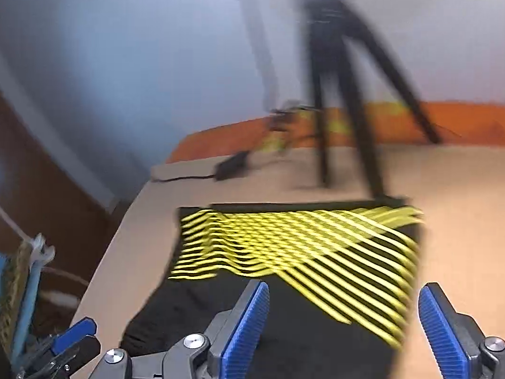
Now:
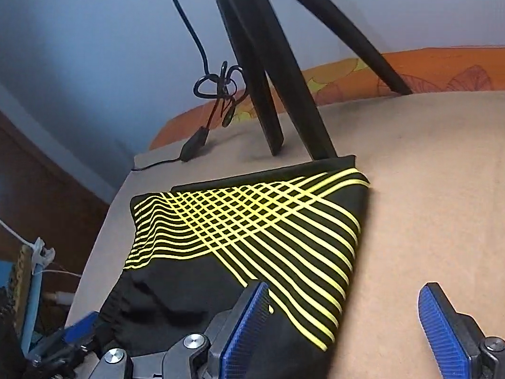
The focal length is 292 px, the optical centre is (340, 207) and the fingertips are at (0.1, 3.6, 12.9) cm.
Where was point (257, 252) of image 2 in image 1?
[325, 275]
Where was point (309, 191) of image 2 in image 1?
[373, 223]
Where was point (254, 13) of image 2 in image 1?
[341, 64]
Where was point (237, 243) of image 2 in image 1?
[304, 264]
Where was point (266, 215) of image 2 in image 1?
[332, 240]
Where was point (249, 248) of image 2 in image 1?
[317, 270]
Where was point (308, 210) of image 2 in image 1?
[371, 240]
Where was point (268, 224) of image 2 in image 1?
[334, 249]
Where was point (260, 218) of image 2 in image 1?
[325, 243]
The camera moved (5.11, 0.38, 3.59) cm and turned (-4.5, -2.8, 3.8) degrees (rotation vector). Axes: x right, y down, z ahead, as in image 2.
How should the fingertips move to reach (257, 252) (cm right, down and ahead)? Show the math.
Match in image 1: (325, 275)
Lens distortion: small
Without the rotation = (325, 275) rotated by (4.5, 2.8, -3.8) degrees = (343, 252)
Disparity in x = 343 - 257 = 86 px
Pixels from centre = 343 - 340 = 3 px
Depth = (focal length × move right - pixels from centre × move ahead) / disparity = (292 × 5.11 - 3 × 3.59) / 86 = (1492.12 - 10.77) / 86 = 1481.35 / 86 = 17.2 cm
Right of the camera ≈ -5.1 cm
Down from the camera ≈ 2.7 cm
Offset = (right, down, depth) - fingertips = (-5.1, 2.7, 17.2) - (0.1, 3.6, 12.9) = (-5.2, -0.9, 4.3) cm
Between the fingers? no
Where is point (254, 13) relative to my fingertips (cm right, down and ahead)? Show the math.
Match in image 1: (341, 64)
Lens distortion: too large to triangulate
Depth ≈ 12.4 cm
Right of the camera ≈ -4.5 cm
Down from the camera ≈ -10.2 cm
Offset = (right, down, depth) - fingertips = (-4.5, -10.2, 12.4) - (0.1, 3.6, 12.9) = (-4.6, -13.8, -0.5) cm
Between the fingers? no
